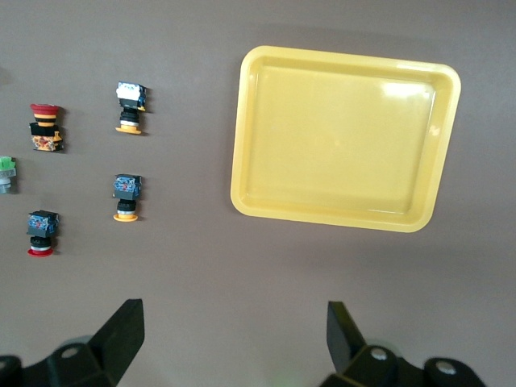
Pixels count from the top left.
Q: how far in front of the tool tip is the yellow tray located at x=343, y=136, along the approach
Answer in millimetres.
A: 362 millimeters
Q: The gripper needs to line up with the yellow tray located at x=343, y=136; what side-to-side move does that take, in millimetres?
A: right 150 millimeters
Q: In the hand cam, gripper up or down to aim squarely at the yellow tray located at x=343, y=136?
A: up
